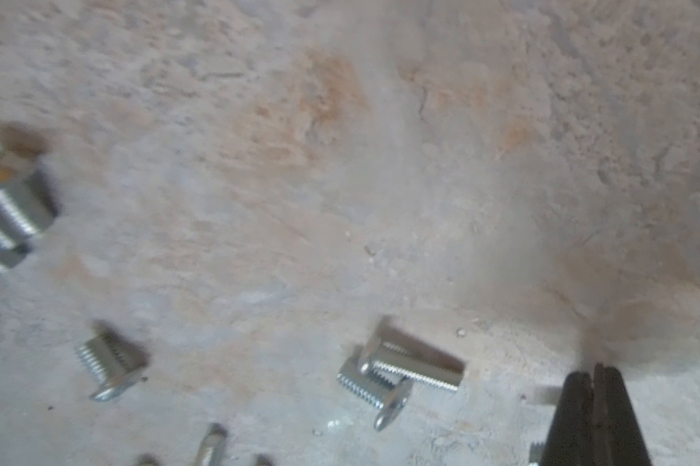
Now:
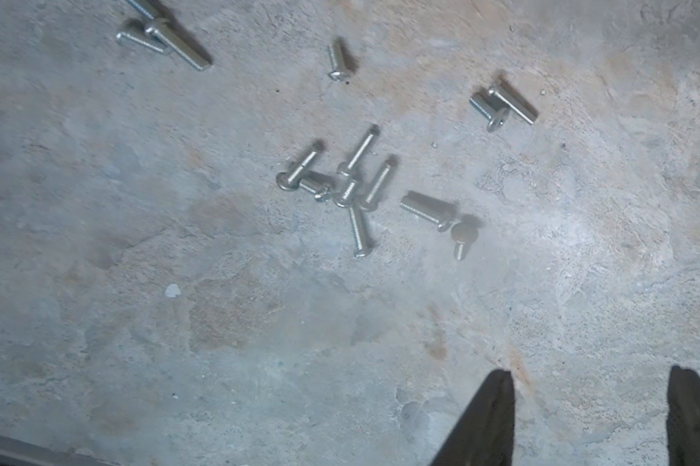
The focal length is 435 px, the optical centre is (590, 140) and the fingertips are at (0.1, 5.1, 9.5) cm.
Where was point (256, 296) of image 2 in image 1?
out of view
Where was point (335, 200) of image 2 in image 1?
out of view
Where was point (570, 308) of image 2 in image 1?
out of view
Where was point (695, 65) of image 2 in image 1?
out of view
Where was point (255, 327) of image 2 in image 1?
out of view
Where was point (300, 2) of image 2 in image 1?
[11, 284]
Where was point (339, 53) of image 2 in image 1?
[111, 342]
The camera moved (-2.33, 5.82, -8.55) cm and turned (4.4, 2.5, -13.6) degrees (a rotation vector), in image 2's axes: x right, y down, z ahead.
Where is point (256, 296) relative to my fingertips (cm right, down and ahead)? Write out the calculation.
Same point in image 1: out of view, so can't triangulate
Depth by eye ≈ 22.0 cm
Right of the camera ≈ -16.9 cm
Down from the camera ≈ 7.3 cm
Offset = (right, down, depth) - fingertips = (-16.9, 7.3, 22.0) - (0.1, 5.1, 9.5) = (-17.0, 2.2, 12.5) cm
Would the fingertips close on that exact spot? no
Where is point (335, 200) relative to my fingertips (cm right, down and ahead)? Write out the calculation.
Same point in image 1: out of view, so can't triangulate
Depth by eye ≈ 19.4 cm
Right of the camera ≈ -11.4 cm
Down from the camera ≈ 2.5 cm
Offset = (right, down, depth) - fingertips = (-11.4, 2.5, 19.4) - (0.1, 5.1, 9.5) = (-11.5, -2.6, 9.9) cm
Would the fingertips close on that exact spot? no
